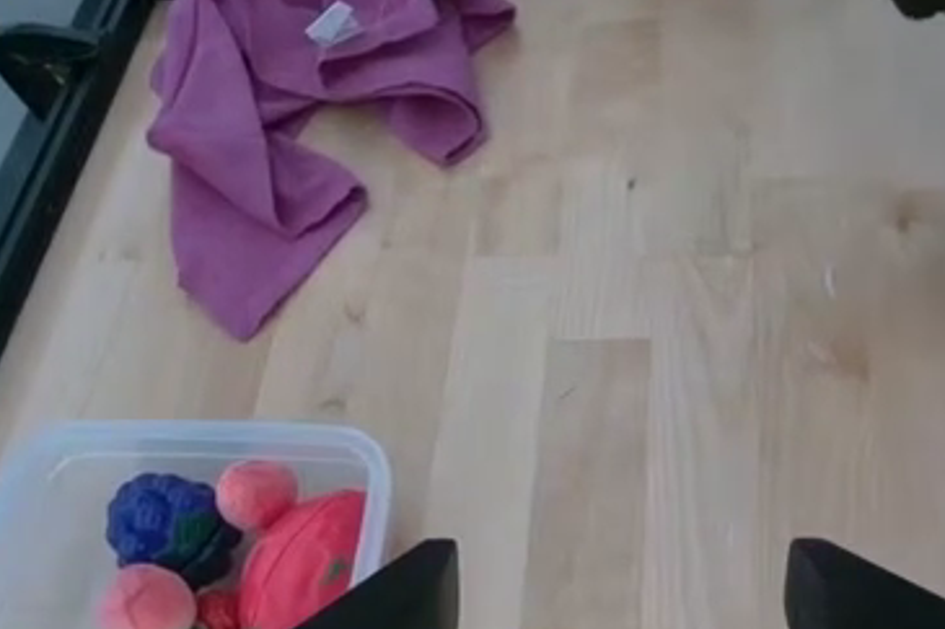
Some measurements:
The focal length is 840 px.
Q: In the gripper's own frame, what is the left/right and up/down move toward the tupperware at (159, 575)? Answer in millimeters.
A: Left 158 millimeters and down 99 millimeters
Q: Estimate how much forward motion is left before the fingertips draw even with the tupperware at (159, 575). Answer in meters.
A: 0.177 meters
